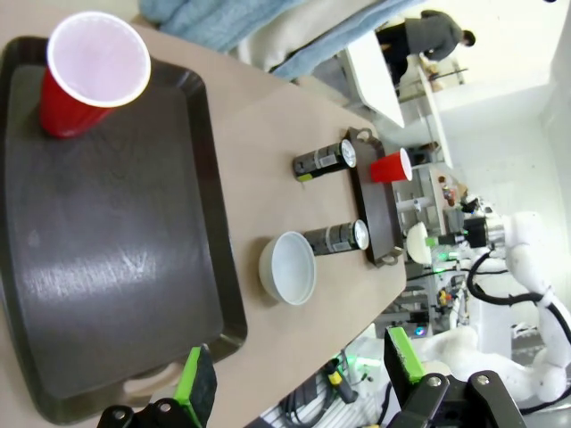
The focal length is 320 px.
If you measured from the camera, how much farther would the point at [505, 206] be than the point at [526, 64]?

Just about 79.8cm.

Depth estimate for the point at [108, 382], please.

27.8cm or so.

Guess how far the point at [72, 111] is from the lens.

The depth is 21.3cm.

What depth does the camera see the point at [18, 306] at?

It's about 21.8cm away.

What's the range from the camera to the point at [265, 126]?

Looks like 55.3cm.

How far does the camera sit from the point at [35, 365]?

Somewhere near 21.9cm.

Any idea how far the point at [18, 306] is from the point at [265, 126]?

The distance is about 46.6cm.

What is the distance between the point at [526, 64] and the point at [72, 111], measured point to point?

Roughly 430.5cm.

